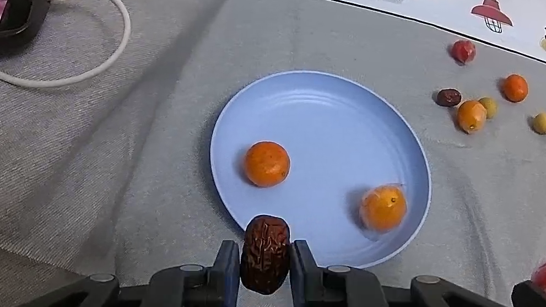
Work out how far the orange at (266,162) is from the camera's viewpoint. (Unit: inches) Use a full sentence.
The orange at (266,162) sits 13.0 inches from the camera.
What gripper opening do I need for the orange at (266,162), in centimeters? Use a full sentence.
A gripper closing on the orange at (266,162) needs an opening of about 3.8 centimeters.
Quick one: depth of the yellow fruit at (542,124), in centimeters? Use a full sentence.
Looking through the camera, the yellow fruit at (542,124) is about 44.6 centimeters away.
